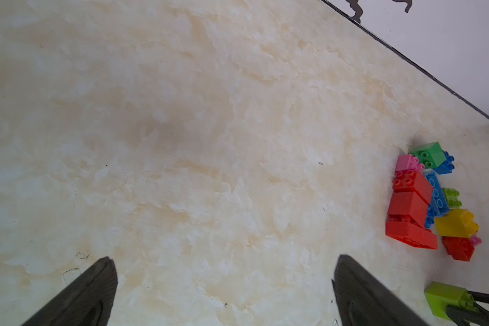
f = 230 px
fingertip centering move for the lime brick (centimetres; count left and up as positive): (-30.9, -24.0)
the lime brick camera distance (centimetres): 32.1
